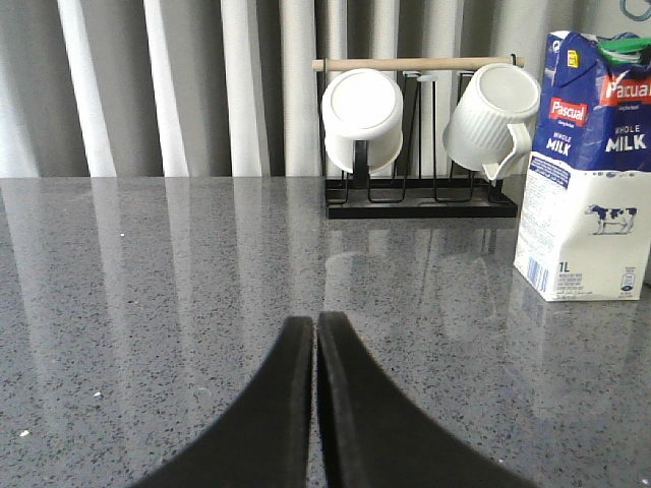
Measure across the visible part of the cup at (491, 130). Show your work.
Actual size ≈ 11.9 cm
Endpoints: (472, 170), (522, 69)
Size in the image = √((522 - 472)² + (170 - 69)²) = 113 px
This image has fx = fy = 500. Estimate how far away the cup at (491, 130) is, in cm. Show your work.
Distance from the camera = focal length · actual size / size in the image = 500 · 11.9 / 113 = 52.7 cm
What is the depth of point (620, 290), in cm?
40.2
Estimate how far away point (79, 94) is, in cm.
74.3
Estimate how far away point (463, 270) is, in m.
0.461
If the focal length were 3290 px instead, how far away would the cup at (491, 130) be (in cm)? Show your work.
Distance from the camera = focal length · actual size / size in the image = 3290 · 11.9 / 113 = 346.5 cm
